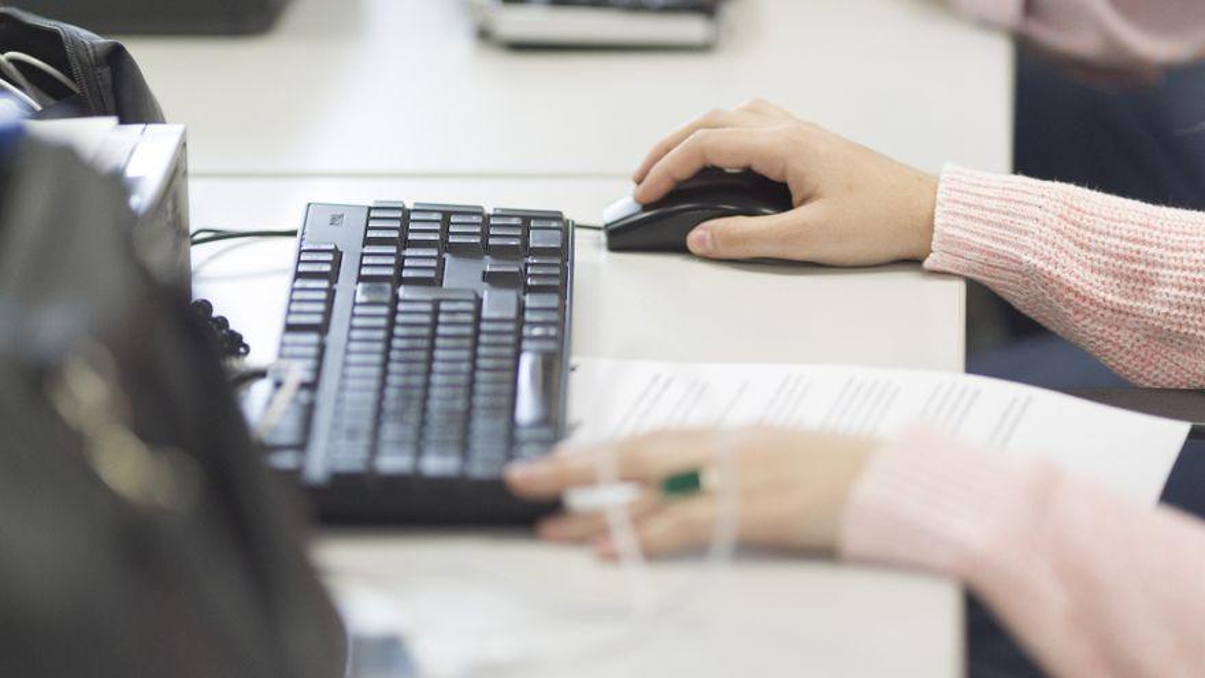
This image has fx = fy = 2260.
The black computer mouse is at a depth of 118.0 centimeters.
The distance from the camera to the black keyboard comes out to 100.3 centimeters.
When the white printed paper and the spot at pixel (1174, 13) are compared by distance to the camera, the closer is the white printed paper.
